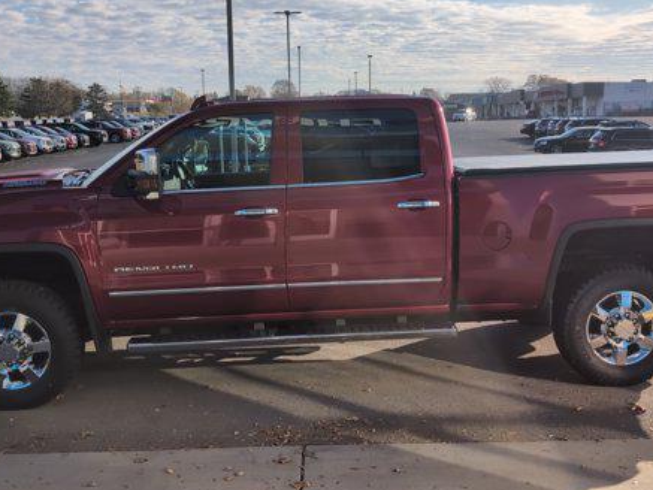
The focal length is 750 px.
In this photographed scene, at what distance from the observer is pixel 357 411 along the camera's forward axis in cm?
475

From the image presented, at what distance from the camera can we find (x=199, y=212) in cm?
471

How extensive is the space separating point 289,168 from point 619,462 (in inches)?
102

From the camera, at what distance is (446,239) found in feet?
15.9

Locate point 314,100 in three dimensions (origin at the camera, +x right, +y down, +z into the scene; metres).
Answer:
(-0.08, -0.96, 4.99)

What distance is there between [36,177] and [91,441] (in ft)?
6.98

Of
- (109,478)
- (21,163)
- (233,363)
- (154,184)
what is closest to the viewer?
(109,478)

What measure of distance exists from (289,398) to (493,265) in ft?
5.28

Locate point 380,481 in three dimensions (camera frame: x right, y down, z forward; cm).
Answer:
(27, 118, 376)

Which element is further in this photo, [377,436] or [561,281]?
[561,281]

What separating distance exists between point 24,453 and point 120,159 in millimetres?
1829

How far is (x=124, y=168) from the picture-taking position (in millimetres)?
4789

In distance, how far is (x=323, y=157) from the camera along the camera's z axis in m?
4.88

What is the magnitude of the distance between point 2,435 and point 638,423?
12.4ft

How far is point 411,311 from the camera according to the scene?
4.95 m

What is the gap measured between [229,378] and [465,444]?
1.93m

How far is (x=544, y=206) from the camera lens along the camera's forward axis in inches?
192

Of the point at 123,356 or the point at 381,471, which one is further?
the point at 123,356

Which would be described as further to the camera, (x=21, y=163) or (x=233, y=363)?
(x=21, y=163)

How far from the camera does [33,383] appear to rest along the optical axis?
4847 mm

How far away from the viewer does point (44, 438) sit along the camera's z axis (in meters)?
4.44

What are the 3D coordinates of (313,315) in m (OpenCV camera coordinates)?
(-0.09, 0.46, 4.92)

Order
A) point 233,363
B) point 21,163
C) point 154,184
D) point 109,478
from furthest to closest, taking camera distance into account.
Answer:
point 21,163
point 233,363
point 154,184
point 109,478
